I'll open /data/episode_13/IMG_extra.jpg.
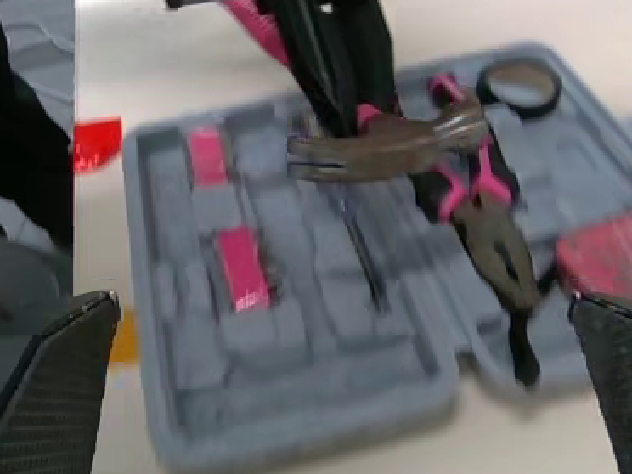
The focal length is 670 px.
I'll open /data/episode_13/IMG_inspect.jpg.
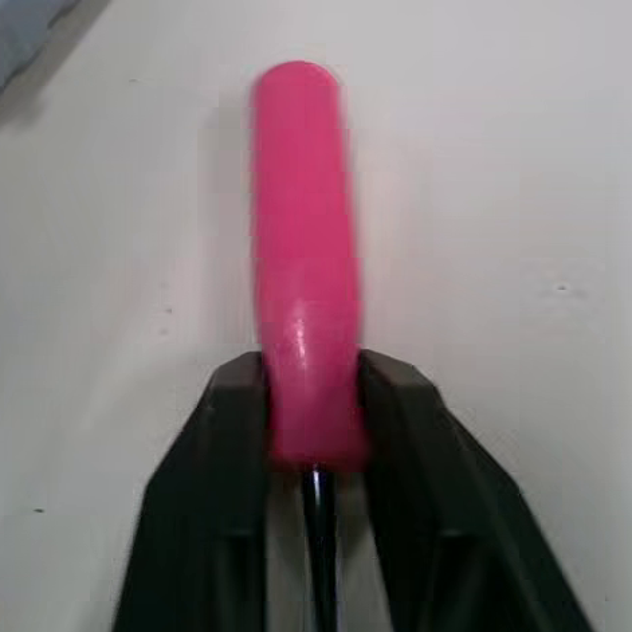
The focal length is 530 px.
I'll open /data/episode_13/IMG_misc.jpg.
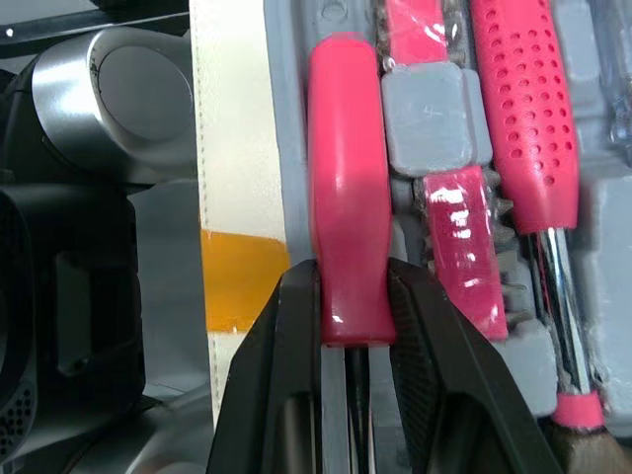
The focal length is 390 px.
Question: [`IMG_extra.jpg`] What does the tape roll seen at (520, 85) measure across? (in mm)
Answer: 44 mm

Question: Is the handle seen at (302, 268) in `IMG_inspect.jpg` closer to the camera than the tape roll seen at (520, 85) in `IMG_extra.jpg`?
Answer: yep

